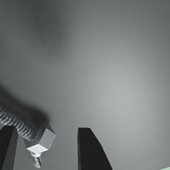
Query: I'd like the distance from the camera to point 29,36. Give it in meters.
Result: 0.099 meters or so.
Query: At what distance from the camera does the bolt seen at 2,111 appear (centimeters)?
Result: That's 11.7 centimeters.
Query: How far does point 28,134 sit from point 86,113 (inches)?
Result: approx 2.0 inches
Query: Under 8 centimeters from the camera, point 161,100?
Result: no
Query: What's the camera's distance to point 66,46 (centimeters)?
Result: The depth is 10.6 centimeters.
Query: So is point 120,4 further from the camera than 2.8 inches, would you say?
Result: yes
